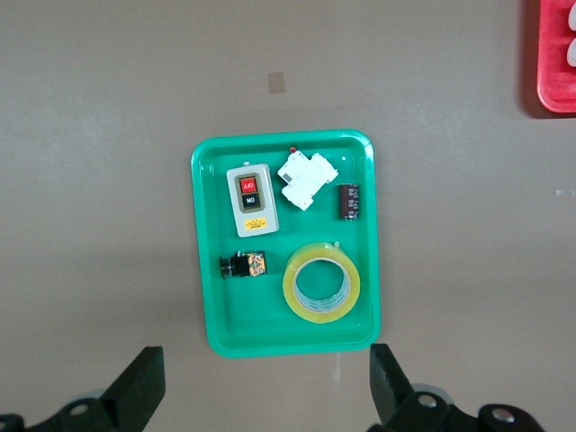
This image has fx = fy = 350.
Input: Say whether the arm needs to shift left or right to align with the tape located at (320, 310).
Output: Right
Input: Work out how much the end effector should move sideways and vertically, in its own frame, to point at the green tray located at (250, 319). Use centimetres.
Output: 5.4 cm left, then 13.0 cm down
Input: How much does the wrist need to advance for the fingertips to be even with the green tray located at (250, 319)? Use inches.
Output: 14.9 in
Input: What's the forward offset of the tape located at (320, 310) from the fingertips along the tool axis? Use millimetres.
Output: 335 mm
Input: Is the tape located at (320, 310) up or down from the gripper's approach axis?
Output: Down
